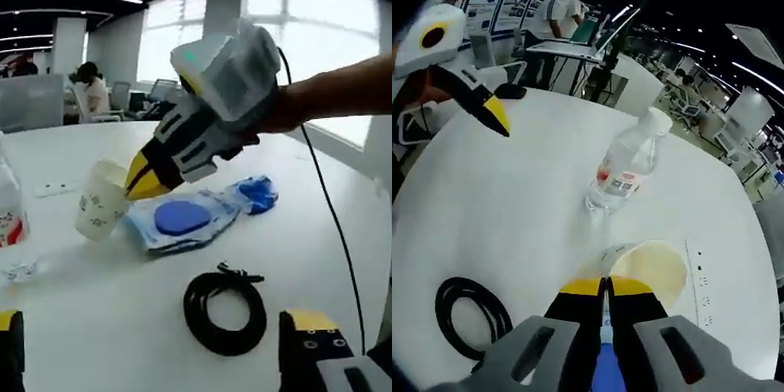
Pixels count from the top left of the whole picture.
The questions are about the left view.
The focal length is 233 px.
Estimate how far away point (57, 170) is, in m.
0.521
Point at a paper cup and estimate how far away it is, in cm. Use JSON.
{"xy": [100, 203], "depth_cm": 28.1}
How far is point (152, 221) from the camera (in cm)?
37.0
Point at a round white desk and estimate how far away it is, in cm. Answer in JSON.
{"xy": [97, 366], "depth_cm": 18.0}
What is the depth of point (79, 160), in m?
0.581
